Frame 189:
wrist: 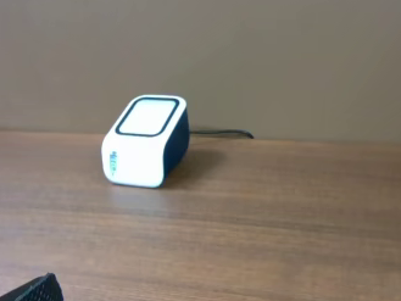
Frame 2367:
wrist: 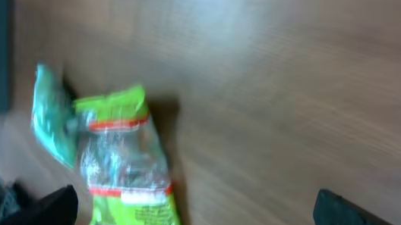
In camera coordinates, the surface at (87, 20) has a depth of twenty-eight centimetres.
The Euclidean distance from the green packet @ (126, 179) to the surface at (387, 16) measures twenty-four centimetres.
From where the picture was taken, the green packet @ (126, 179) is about twenty-four centimetres away.
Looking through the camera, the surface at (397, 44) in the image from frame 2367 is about thirteen centimetres away.
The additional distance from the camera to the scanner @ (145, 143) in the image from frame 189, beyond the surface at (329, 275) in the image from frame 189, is seventeen centimetres.
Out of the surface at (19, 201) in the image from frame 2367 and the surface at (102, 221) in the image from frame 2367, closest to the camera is the surface at (102, 221) in the image from frame 2367.
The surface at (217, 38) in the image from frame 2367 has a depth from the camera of nineteen centimetres.
